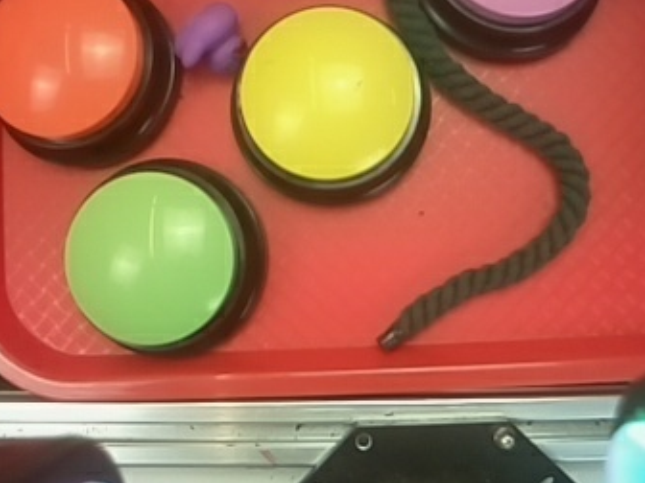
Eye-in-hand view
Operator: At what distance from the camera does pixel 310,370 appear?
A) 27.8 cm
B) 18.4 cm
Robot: A
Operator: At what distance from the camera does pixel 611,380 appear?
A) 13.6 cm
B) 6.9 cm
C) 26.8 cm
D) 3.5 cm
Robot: C
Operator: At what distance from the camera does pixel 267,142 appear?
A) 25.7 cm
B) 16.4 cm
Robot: A
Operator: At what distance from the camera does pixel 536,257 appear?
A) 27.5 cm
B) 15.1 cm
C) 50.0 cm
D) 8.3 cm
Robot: A
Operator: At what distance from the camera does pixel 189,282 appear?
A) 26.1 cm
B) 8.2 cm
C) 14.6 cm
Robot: A
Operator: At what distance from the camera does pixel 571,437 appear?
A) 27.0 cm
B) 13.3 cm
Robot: A
